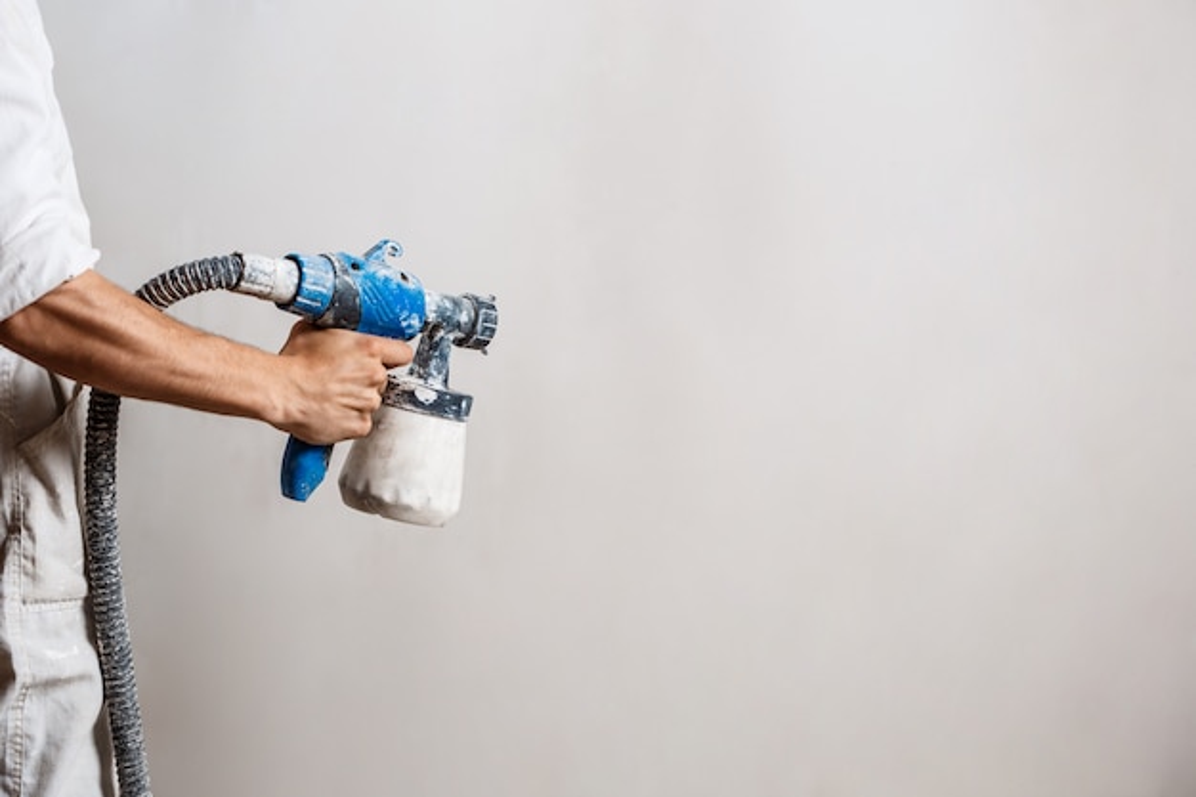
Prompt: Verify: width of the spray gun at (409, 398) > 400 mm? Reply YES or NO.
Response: NO

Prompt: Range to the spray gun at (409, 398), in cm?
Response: 145

